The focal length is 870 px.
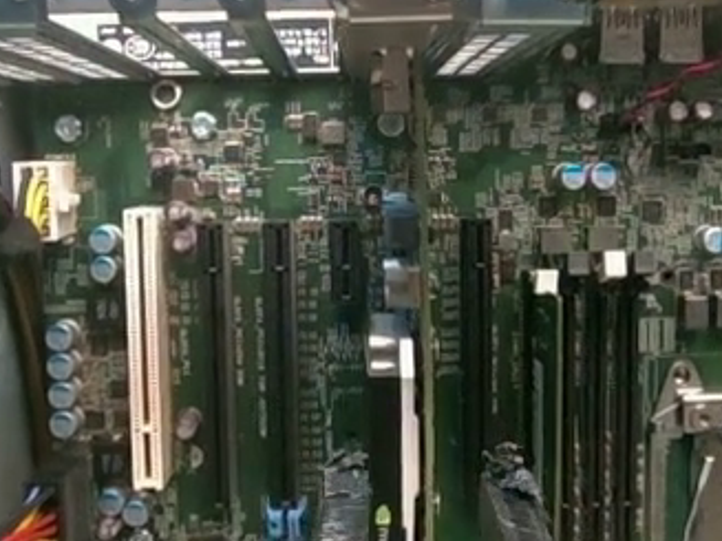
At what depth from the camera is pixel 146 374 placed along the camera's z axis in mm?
268

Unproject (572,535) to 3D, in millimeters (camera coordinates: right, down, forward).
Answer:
(69, 85, 282)

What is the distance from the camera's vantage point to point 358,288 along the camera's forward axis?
0.895 ft

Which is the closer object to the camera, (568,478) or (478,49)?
(478,49)

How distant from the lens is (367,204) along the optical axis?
0.894 feet

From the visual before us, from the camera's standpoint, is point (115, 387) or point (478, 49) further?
point (115, 387)

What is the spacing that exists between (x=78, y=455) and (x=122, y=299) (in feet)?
0.17

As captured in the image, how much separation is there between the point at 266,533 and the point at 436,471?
0.06 m

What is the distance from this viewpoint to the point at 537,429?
272 millimetres

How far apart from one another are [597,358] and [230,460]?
12.0 centimetres

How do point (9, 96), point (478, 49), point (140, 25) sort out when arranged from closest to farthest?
point (140, 25), point (478, 49), point (9, 96)

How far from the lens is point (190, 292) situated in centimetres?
27.5

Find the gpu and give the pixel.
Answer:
(391, 526)

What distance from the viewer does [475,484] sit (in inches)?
11.04

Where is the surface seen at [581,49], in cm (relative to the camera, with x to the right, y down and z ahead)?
(6.9, -6.8, 26.5)

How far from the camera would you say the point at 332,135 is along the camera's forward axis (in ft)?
0.88

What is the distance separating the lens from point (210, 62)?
0.24 metres

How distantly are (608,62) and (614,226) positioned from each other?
0.168 feet

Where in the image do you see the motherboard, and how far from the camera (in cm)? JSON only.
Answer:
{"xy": [610, 241], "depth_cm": 27.2}
